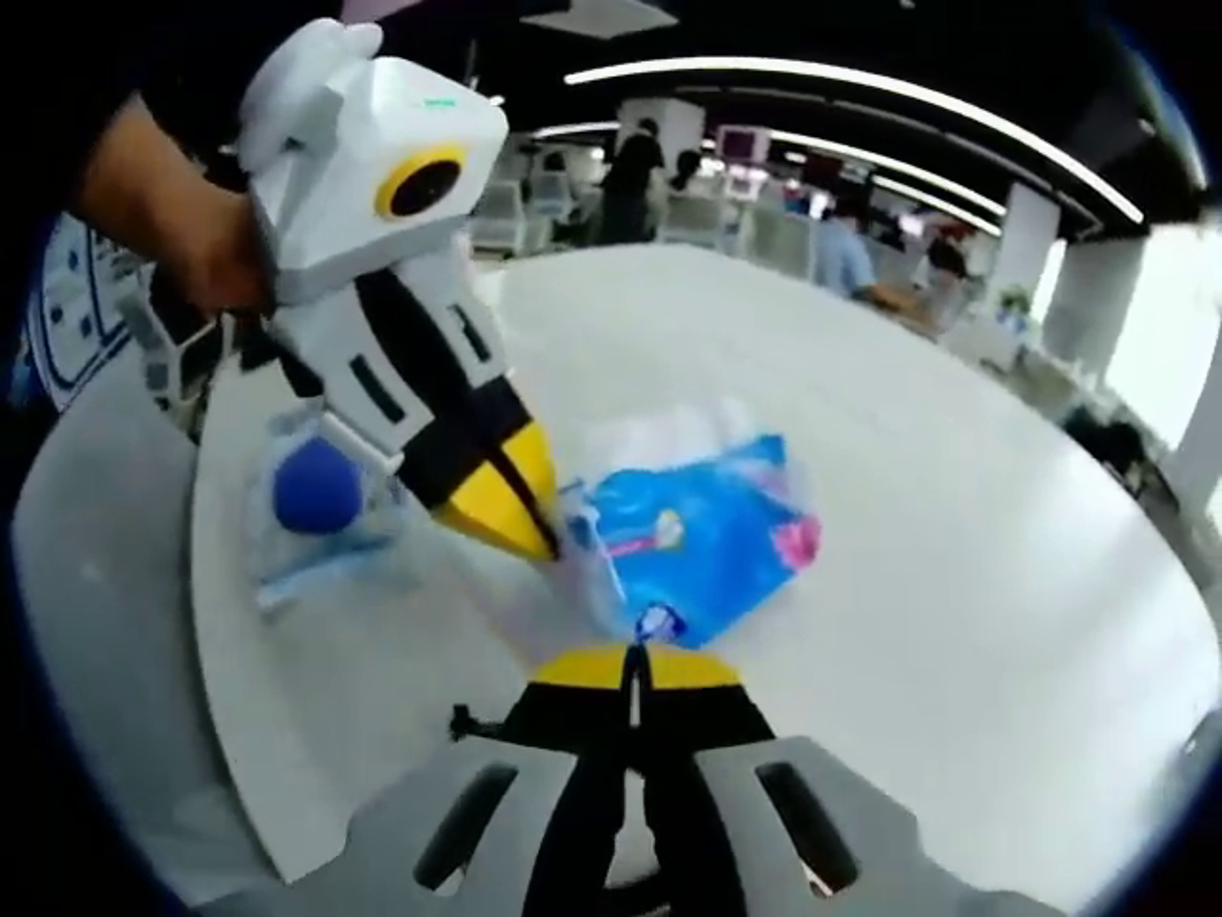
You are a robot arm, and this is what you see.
Starting from the middle of the photo, should the arm slide right or left to touch the blue disc? left
If a person looks straight into the lens, is the blue packet @ (680, 545) on their right side relative to the blue disc? no
